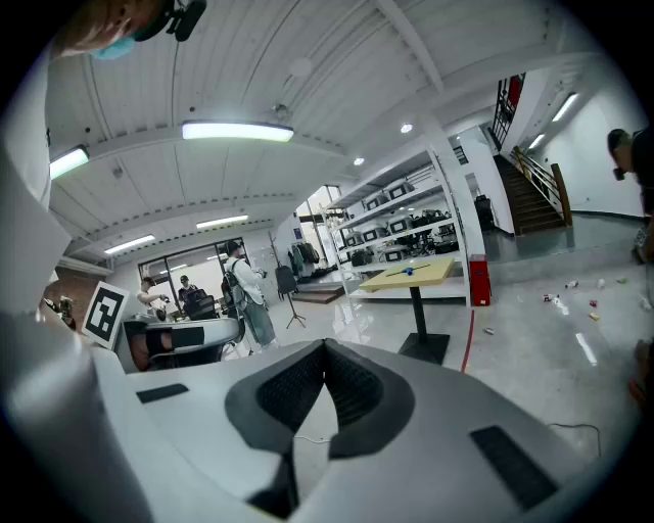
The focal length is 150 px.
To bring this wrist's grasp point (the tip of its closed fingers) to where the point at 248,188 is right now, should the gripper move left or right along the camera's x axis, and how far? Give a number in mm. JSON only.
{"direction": "left", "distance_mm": 1570}

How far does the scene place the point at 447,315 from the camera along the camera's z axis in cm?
141.8

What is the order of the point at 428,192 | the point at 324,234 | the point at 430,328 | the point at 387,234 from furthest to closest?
1. the point at 324,234
2. the point at 387,234
3. the point at 428,192
4. the point at 430,328

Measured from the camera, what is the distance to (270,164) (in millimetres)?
2332

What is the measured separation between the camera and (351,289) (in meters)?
3.491

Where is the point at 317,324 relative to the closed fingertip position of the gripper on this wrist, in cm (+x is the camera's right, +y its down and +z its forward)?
(-13.4, 89.5, 228.1)

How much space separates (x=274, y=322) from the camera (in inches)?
118.22

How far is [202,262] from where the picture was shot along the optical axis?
386.6 centimetres

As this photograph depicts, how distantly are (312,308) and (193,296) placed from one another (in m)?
2.199

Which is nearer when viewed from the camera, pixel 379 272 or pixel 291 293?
pixel 379 272

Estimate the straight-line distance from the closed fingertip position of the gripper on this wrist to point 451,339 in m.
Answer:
1.604

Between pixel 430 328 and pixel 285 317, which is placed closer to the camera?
pixel 430 328

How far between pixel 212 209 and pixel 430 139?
153.12 inches

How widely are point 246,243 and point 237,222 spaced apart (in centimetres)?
72.1

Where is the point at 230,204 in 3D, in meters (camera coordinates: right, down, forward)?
(-2.038, -1.298, 2.856)

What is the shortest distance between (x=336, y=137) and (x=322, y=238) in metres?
4.255

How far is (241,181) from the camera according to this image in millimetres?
2445

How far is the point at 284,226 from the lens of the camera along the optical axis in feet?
17.576

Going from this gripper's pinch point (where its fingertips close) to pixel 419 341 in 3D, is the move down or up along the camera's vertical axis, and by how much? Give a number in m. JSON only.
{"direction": "down", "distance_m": 0.619}

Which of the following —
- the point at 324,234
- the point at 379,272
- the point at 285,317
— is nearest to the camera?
the point at 379,272

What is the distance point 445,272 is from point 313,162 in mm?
2990

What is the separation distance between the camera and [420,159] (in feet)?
5.119

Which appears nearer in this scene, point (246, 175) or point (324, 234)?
point (246, 175)

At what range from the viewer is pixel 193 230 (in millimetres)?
3339

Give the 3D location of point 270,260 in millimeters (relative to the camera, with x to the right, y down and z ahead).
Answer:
(-1734, -142, 4630)

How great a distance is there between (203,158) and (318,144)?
1.718 meters

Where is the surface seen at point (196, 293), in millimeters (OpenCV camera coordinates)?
(-2033, 442, 1988)
